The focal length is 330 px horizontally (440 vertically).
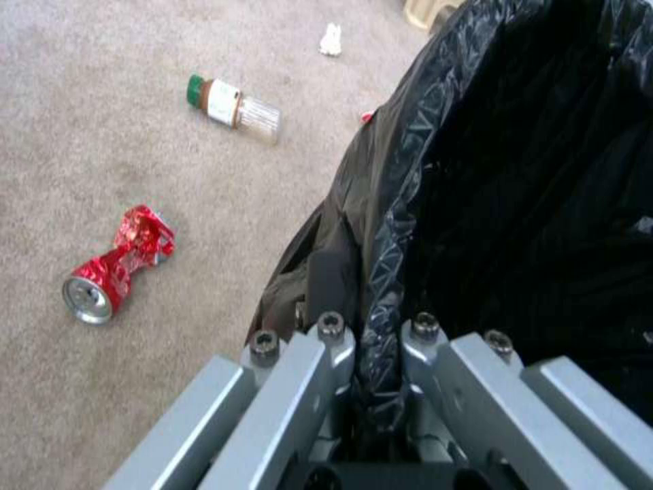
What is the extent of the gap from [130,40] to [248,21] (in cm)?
29.2

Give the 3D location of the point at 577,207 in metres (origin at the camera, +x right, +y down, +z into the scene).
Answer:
(0.132, -0.015, 0.173)

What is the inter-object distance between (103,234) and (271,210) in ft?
0.783

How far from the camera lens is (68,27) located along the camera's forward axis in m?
0.598

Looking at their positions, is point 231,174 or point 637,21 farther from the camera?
point 231,174

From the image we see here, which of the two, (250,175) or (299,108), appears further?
(299,108)

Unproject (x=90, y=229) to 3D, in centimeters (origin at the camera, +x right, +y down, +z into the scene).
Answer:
(-30.8, -1.5, 43.4)

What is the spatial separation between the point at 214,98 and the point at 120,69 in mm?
180

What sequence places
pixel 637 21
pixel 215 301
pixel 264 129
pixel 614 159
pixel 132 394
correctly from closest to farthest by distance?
pixel 637 21, pixel 614 159, pixel 132 394, pixel 215 301, pixel 264 129

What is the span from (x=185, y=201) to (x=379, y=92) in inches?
22.88

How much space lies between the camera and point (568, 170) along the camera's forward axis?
0.165 metres

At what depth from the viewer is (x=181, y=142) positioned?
1.845ft

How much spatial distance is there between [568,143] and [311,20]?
92.5cm

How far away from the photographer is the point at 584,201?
0.170m

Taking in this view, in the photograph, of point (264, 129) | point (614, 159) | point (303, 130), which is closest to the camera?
point (614, 159)

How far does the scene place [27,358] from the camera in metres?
0.346

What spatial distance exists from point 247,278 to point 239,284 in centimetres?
1.4

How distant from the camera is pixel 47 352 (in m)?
0.354

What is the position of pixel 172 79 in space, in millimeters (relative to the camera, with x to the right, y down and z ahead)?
(-290, -236, 628)

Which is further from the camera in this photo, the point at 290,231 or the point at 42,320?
the point at 290,231

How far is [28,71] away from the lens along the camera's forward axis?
0.521 metres

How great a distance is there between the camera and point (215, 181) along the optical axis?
548mm

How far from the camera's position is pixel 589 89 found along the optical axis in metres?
0.146
